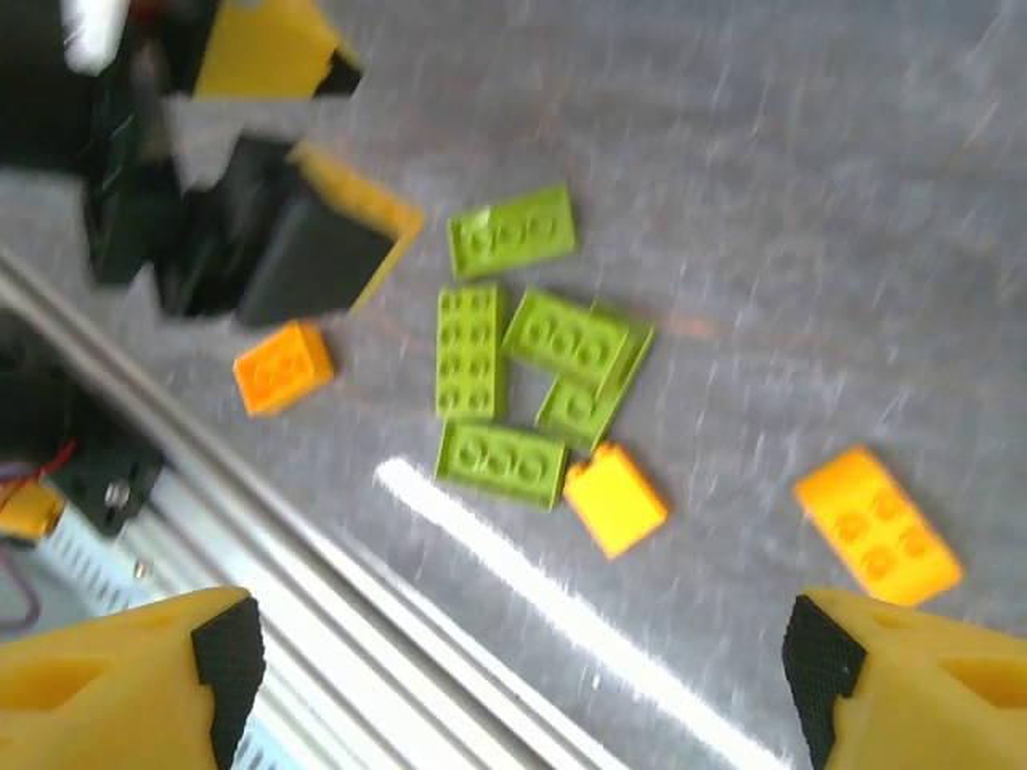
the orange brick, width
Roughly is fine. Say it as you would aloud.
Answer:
Three centimetres.
